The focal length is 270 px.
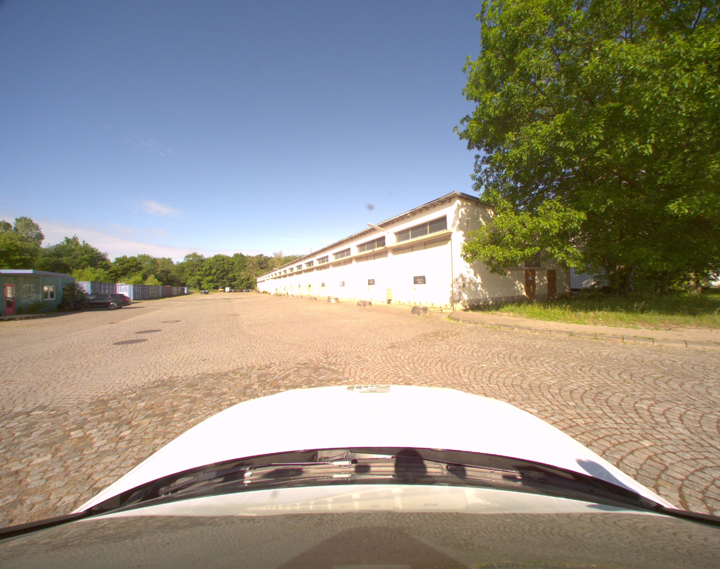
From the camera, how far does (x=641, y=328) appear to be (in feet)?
25.0

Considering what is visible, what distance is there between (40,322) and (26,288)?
7.43 meters

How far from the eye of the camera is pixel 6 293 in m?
17.4

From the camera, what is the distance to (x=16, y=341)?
931 centimetres

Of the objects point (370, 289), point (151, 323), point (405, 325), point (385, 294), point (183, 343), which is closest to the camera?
point (183, 343)

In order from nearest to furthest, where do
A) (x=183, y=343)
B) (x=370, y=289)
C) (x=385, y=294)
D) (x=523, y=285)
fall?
(x=183, y=343), (x=523, y=285), (x=385, y=294), (x=370, y=289)

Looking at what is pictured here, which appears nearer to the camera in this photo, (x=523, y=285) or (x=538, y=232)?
(x=538, y=232)

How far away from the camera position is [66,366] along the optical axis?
19.2ft

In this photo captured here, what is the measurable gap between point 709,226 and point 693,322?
422cm

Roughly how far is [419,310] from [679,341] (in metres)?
7.60

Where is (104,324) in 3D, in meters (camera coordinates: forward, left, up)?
(14.03, 13.60, -2.16)

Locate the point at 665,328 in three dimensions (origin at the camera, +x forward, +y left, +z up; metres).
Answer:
(7.48, -8.35, -1.24)

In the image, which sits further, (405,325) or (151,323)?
(151,323)

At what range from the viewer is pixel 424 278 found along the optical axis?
51.0 feet

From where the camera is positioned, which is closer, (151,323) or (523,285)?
(151,323)

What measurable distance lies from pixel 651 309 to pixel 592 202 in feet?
15.1

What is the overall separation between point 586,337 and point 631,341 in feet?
2.81

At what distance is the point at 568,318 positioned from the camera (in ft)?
29.6

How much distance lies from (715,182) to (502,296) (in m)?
8.77

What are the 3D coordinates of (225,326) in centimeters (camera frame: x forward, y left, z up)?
(1160, 600, -185)

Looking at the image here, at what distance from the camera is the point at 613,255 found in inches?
349

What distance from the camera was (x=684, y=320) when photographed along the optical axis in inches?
309

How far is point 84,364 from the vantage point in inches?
236
